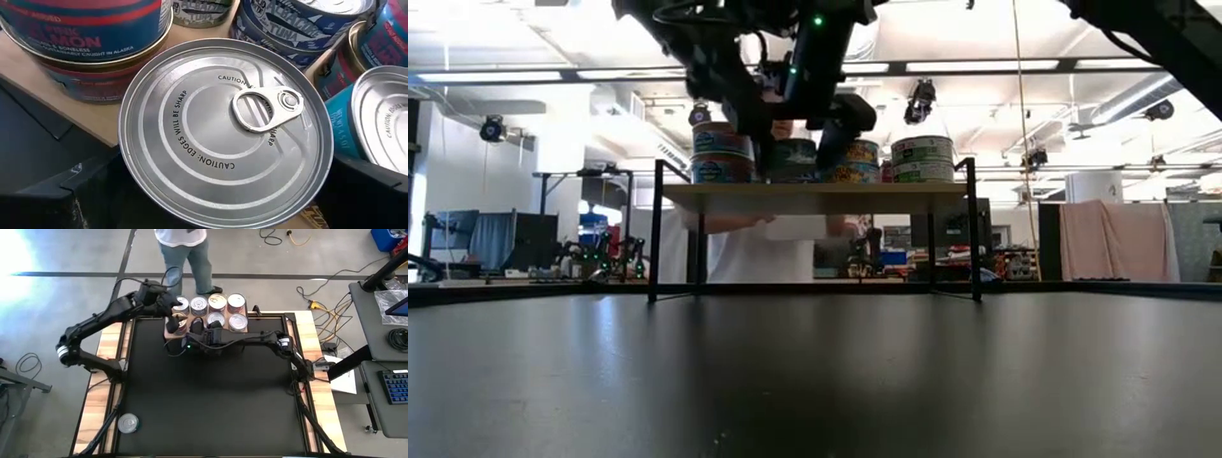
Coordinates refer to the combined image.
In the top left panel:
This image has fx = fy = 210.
Q1. How far from the tips of my gripper is the silver-lidded tin at pixel 223,134 in cm?
A1. 3.0 centimetres

Q2. gripper has to go left to reach the blue-labelled tin at pixel 382,121? (Y/N)
A2. N

Q3. Up or down in the image to point at the blue-labelled tin at pixel 382,121?
A3. up

